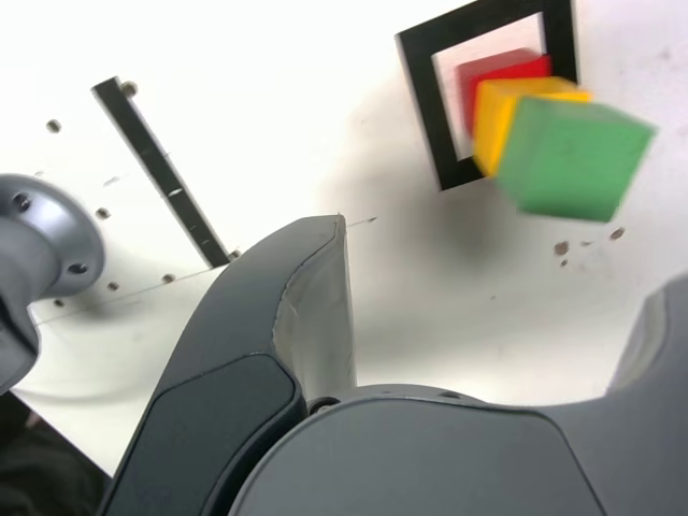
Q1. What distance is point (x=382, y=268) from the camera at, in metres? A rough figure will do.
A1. About 0.33 m

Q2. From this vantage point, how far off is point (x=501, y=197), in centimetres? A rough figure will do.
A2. About 30 cm

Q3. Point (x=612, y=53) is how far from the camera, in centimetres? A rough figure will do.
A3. About 25 cm

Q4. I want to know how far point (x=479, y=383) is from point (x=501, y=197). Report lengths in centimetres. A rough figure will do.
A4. About 19 cm

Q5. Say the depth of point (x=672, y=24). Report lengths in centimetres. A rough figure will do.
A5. About 24 cm

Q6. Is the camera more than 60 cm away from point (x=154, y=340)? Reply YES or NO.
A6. NO

